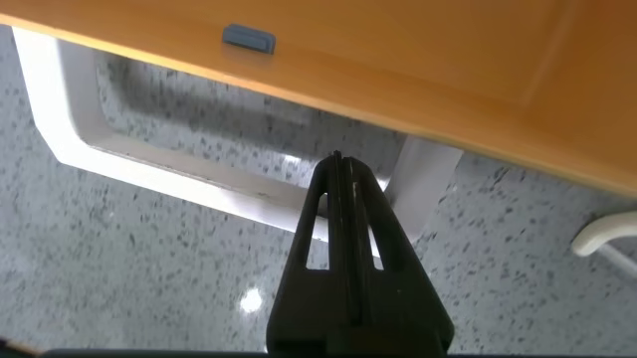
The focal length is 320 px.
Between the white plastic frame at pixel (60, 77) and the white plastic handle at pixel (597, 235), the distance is 22.0 centimeters.
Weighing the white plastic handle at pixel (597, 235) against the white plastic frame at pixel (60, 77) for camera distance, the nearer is the white plastic frame.
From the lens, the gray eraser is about 10.5 centimeters away.
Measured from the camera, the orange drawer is 11.8 centimeters away.
